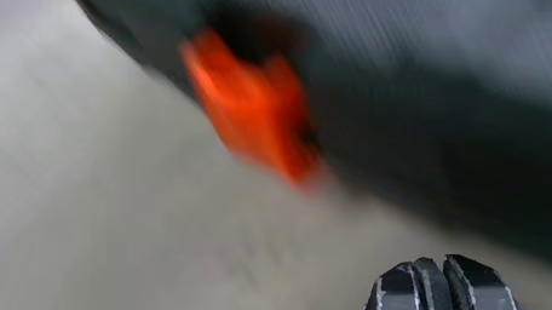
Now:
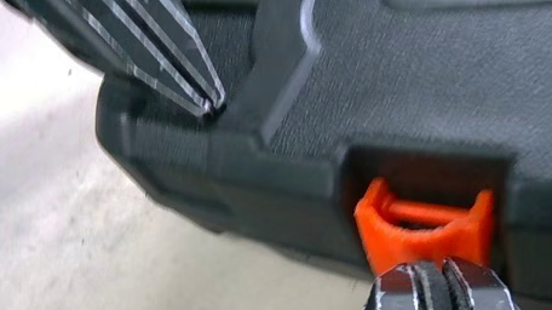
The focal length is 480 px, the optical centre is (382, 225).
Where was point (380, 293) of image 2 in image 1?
on the gripper
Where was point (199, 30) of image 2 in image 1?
out of view
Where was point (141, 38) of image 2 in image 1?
out of view
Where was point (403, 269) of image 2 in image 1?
on the gripper
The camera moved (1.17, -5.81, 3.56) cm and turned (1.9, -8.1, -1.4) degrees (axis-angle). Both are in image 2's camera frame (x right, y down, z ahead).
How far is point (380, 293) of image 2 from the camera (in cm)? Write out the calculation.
In image 1: it moves with the camera, so can't triangulate
Estimated depth ≈ 7.5 cm
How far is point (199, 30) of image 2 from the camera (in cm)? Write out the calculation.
In image 1: out of view, so can't triangulate
Estimated depth ≈ 14.8 cm
